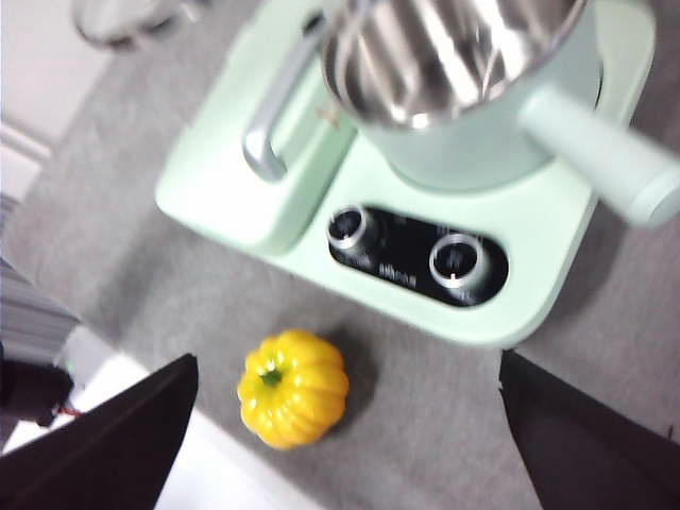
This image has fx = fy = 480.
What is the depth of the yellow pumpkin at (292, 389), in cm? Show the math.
Actual size ≈ 7.8 cm
Endpoints: (278, 336), (306, 443)
Size in pixels = √((306 − 278)² + (443 − 336)²) = 111 px
Distance from the camera = focal length × actual size / size in pixels = 480 × 7.8 / 111 = 33.7 cm
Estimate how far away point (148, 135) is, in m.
0.65
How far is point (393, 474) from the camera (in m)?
0.33
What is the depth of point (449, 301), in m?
0.29
